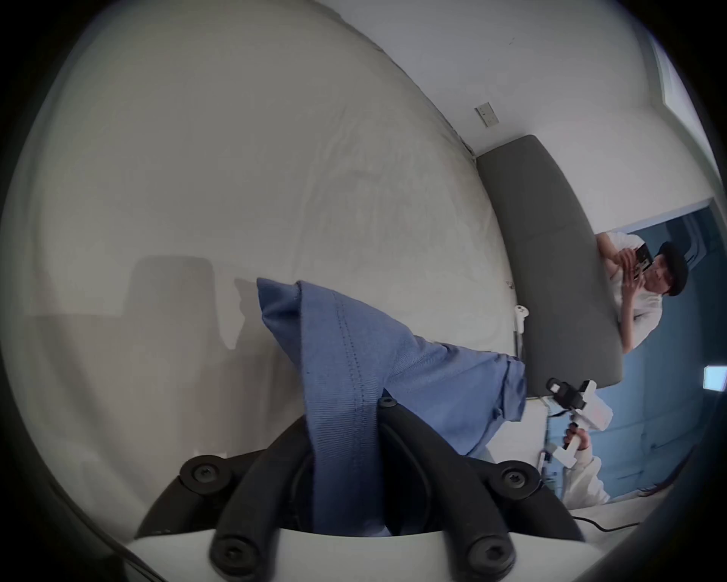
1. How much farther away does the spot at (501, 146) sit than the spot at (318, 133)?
33.4in.
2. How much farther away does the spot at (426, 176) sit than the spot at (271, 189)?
8.6in.
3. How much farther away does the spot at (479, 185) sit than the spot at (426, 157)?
21.5in.
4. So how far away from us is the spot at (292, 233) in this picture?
5.5in.
